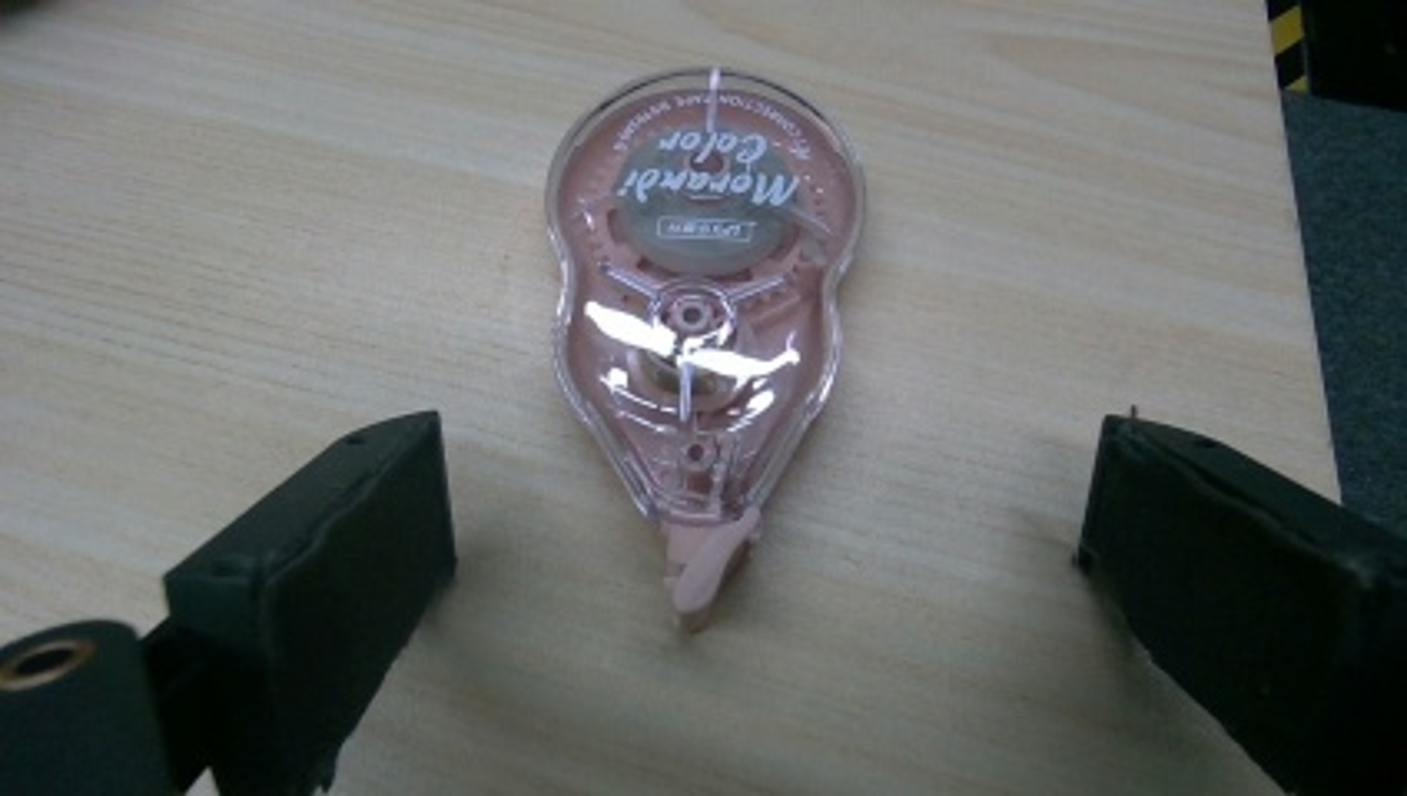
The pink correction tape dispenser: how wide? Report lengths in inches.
About 1.6in.
